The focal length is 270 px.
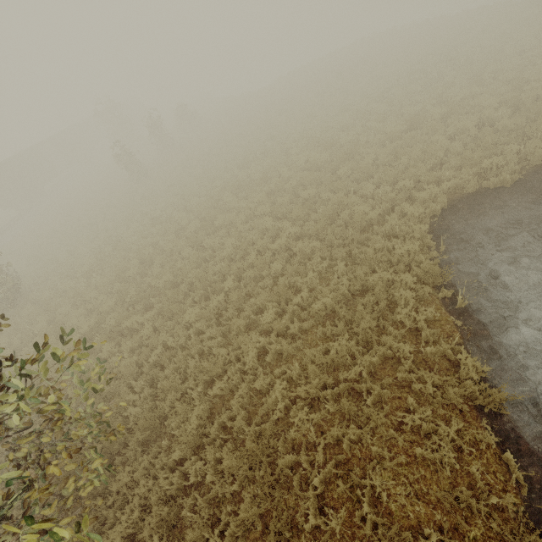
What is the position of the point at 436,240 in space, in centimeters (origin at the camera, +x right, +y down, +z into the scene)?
(471, -88, 771)

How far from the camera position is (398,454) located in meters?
4.66

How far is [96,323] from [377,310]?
34.5 ft

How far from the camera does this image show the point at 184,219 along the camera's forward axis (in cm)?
1375

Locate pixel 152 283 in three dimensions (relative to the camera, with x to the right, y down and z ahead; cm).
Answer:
(-461, 48, 1059)

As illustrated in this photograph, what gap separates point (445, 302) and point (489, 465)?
3.17 m

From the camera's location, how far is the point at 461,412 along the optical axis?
4.75 m

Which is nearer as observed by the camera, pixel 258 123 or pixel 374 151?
pixel 374 151

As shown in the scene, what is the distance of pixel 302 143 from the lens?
1552cm

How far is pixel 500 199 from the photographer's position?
312 inches

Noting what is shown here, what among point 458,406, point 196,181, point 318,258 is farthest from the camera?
point 196,181

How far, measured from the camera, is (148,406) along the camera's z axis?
22.4ft

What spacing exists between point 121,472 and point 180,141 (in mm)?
30911

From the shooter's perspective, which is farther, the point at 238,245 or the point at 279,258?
the point at 238,245

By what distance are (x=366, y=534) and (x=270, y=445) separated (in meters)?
1.91

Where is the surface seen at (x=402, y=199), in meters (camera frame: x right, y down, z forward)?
(4.39, -2.39, 9.04)

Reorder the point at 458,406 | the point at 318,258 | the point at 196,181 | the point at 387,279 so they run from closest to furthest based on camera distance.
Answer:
the point at 458,406
the point at 387,279
the point at 318,258
the point at 196,181

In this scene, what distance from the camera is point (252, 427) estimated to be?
221 inches

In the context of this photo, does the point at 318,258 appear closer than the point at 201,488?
No

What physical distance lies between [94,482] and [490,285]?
8.93m

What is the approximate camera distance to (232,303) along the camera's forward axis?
26.7 feet
